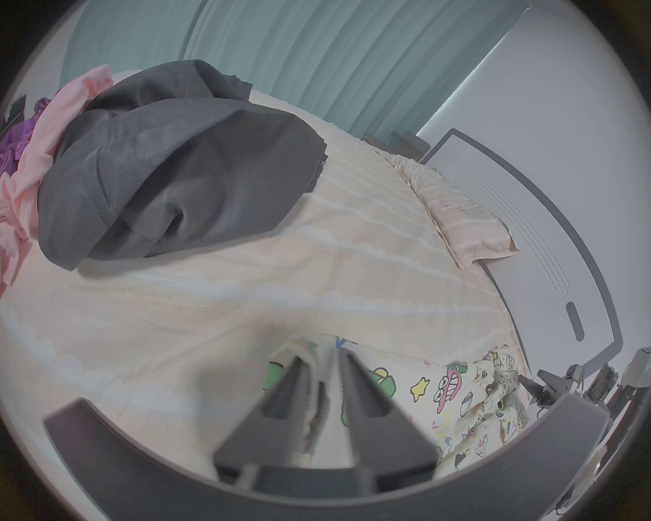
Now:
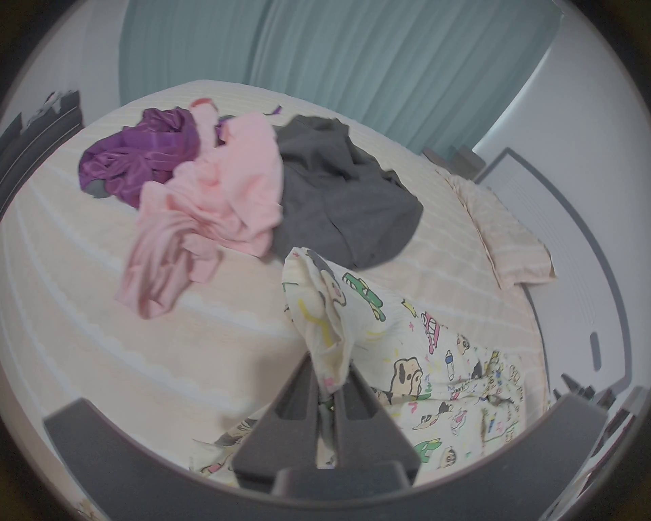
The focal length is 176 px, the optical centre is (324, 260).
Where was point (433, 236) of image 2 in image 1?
[363, 206]
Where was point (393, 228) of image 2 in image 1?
[248, 162]
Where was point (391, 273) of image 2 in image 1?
[269, 253]
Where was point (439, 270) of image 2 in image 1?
[371, 247]
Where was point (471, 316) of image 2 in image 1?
[429, 310]
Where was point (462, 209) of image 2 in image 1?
[405, 186]
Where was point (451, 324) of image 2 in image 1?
[396, 330]
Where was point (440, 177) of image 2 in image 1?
[380, 157]
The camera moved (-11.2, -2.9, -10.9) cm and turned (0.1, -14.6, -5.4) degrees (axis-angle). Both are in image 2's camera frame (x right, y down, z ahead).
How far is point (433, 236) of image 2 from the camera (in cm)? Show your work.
Same point in image 1: (363, 206)
Lens distortion: too large to triangulate
Depth by eye ≈ 38.2 cm
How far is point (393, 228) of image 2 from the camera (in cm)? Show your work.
Same point in image 1: (248, 162)
Lens distortion: too large to triangulate
Depth by eye ≈ 22.7 cm
